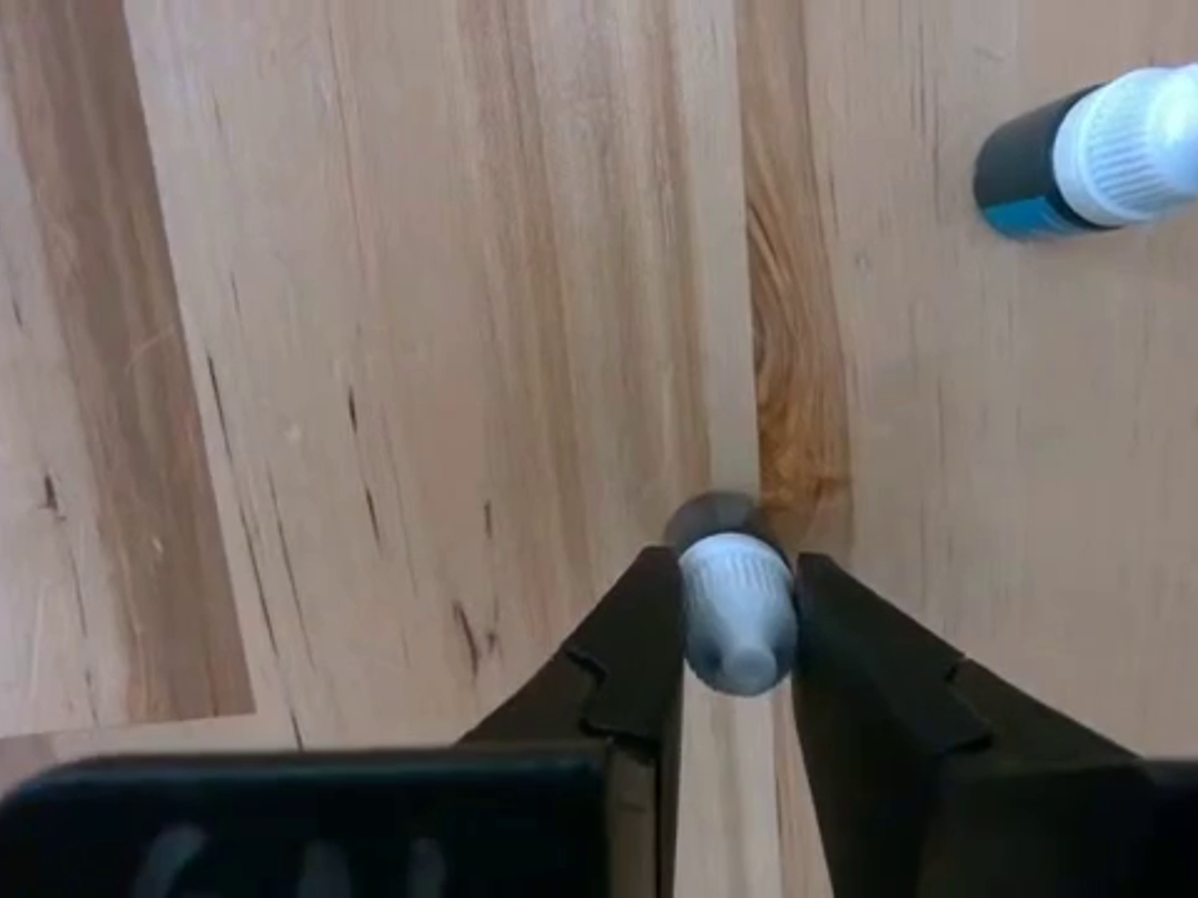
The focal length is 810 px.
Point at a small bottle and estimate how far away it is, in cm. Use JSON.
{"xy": [1151, 140], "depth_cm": 9.1}
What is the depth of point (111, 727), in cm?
13.8
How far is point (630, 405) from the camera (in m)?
0.135
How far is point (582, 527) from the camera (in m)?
0.138
